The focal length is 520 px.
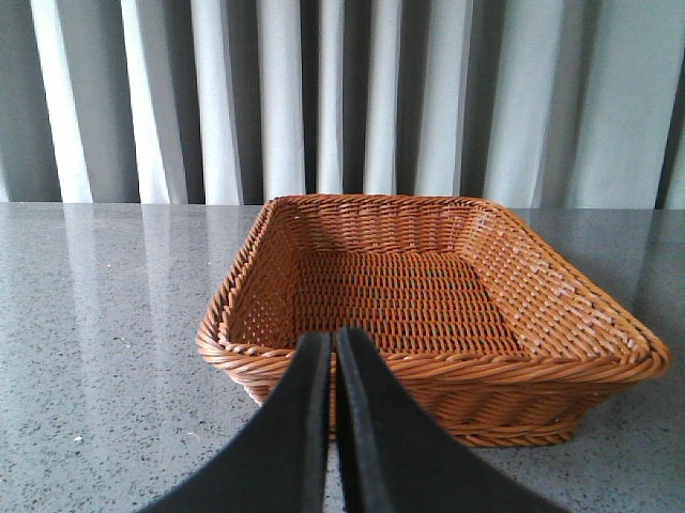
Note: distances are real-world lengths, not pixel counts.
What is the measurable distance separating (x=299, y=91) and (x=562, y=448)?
0.587m

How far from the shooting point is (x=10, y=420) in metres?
0.318

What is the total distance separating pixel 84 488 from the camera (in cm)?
26.9

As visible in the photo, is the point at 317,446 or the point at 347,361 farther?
the point at 347,361

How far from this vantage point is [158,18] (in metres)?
0.717

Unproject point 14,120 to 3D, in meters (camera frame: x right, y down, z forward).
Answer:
(-0.477, -0.164, 0.769)

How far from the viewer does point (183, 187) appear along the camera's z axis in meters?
0.794

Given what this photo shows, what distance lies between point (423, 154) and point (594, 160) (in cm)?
25.5

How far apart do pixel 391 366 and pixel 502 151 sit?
59.2 cm

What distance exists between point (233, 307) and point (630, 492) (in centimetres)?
23.6

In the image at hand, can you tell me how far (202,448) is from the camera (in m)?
0.297

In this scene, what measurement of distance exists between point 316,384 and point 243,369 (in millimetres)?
180

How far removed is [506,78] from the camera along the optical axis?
2.434 ft

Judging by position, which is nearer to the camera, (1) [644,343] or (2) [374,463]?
(2) [374,463]

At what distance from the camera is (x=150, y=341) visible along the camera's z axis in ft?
1.332

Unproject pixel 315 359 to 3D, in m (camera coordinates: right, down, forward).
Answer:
(-0.005, 0.024, 0.098)

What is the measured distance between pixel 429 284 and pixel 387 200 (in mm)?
115

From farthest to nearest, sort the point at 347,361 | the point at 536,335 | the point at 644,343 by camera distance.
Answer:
the point at 536,335 → the point at 644,343 → the point at 347,361

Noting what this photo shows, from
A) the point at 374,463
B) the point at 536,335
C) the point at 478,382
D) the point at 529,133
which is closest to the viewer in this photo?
the point at 374,463

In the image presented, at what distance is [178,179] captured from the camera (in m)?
0.784

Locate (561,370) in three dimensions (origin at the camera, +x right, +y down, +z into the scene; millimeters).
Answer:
(106, 67, 257)

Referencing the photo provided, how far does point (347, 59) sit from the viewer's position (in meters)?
0.745

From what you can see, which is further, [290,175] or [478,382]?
[290,175]
